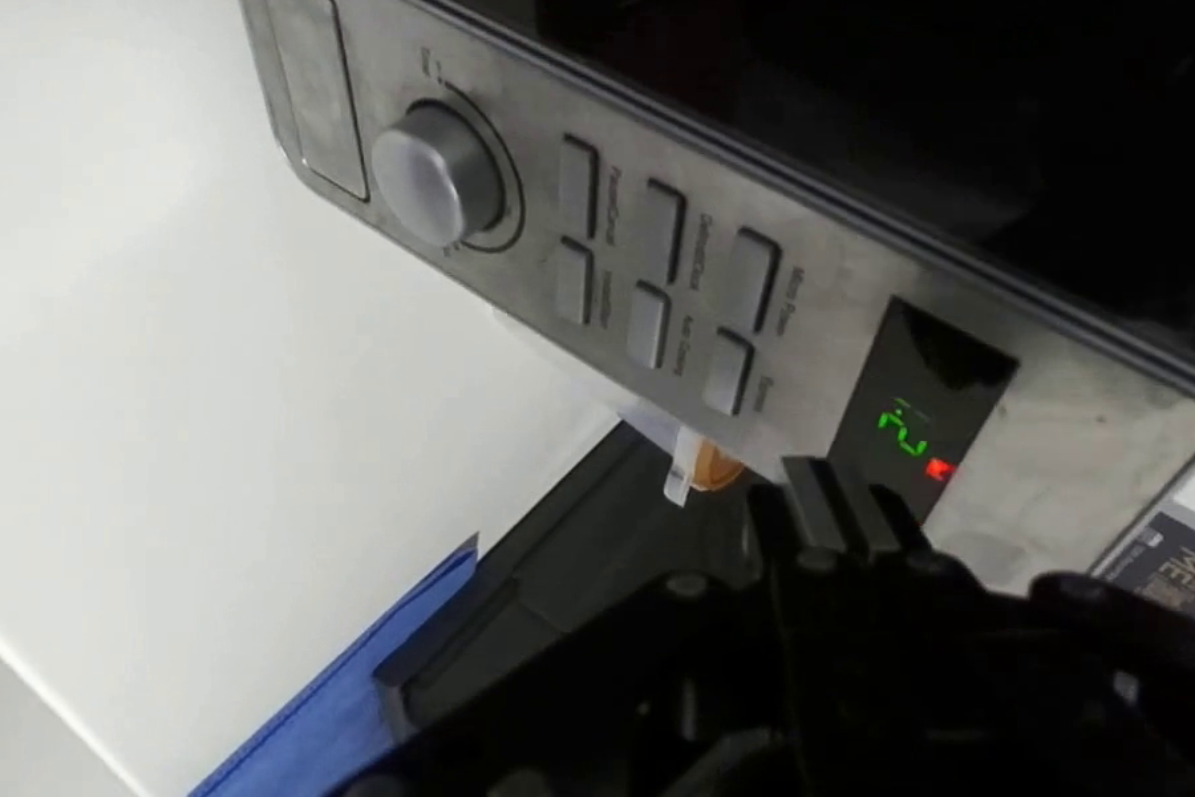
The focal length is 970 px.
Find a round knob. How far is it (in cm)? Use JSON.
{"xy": [437, 177], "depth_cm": 22.3}
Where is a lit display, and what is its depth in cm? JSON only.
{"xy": [922, 397], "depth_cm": 18.3}
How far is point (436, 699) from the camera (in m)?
0.568
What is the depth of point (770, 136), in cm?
17.0
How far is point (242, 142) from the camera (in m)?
0.292
